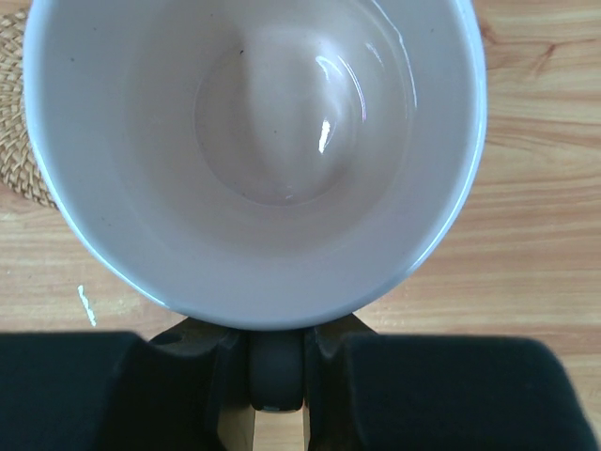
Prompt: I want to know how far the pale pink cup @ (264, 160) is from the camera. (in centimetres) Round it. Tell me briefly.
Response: The depth of the pale pink cup @ (264, 160) is 15cm.

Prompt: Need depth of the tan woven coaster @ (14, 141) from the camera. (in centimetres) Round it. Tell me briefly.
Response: The tan woven coaster @ (14, 141) appears at a camera distance of 19cm.

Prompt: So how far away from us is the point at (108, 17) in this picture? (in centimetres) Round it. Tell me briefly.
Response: The estimated depth of the point at (108, 17) from the camera is 8cm.

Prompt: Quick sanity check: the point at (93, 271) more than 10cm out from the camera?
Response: yes

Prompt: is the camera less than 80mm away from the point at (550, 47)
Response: no

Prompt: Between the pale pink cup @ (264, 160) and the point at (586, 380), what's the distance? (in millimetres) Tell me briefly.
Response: Taking depth into account, the pale pink cup @ (264, 160) and the point at (586, 380) are 256mm apart.

